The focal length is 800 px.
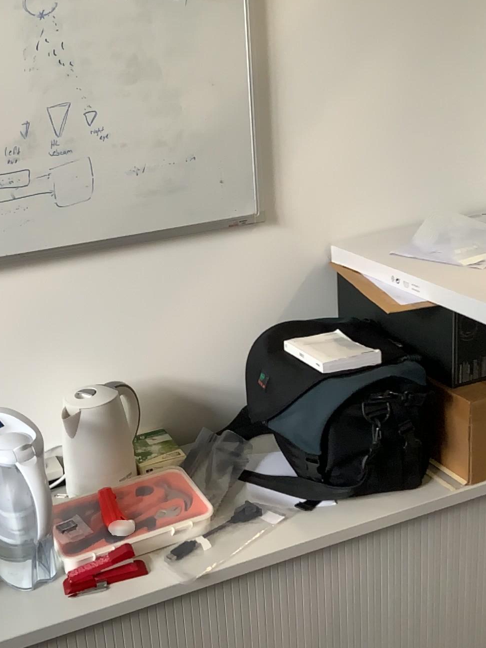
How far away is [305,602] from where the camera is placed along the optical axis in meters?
1.47

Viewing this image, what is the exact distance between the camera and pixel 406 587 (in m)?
1.57

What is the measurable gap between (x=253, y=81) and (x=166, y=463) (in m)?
0.78

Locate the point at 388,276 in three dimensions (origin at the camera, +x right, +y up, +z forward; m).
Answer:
(0.29, 0.09, 1.59)

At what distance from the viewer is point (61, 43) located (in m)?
1.39

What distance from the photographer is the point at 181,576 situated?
4.33ft

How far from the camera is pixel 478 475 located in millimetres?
1553

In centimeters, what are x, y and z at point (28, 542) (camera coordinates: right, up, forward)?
(-34, -35, 127)

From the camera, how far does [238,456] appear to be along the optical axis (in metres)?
1.66

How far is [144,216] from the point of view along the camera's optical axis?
1558 millimetres

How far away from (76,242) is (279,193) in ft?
1.47

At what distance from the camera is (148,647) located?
1.35m

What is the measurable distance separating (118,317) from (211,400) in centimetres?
30

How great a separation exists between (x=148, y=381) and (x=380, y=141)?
2.41 ft

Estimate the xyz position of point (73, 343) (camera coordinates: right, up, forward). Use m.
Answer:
(-0.34, -0.04, 1.59)

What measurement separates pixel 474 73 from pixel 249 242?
67cm

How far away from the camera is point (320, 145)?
5.58 feet

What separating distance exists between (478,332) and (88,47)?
0.90m
